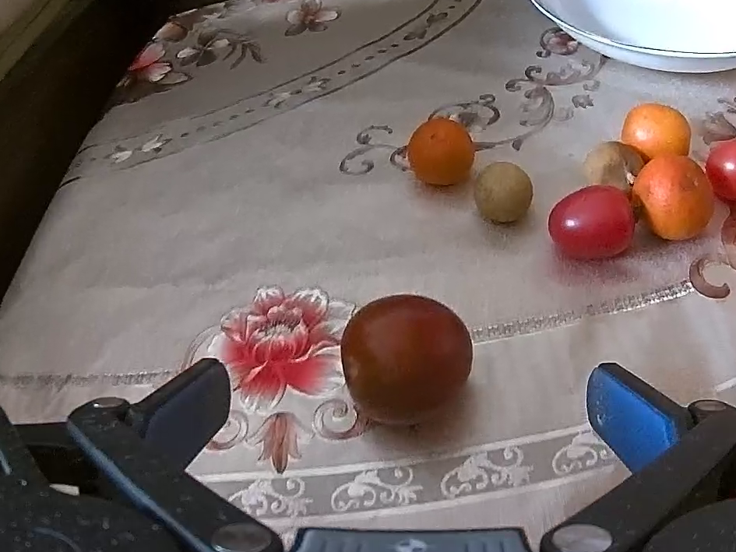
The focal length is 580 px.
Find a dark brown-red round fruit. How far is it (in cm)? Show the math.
Pixel: (406, 353)
Edges: (406, 294), (406, 424)
Span in the image = 424 - 294 = 130 px
Real span ~ 4.1 cm
Depth = focal length * real span / span in the image = 580 * 4.1 / 130 = 18.3 cm
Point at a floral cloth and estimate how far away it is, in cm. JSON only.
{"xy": [242, 199], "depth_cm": 28.2}
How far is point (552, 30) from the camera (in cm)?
35.8
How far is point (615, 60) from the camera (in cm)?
32.4
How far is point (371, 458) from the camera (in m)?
0.182
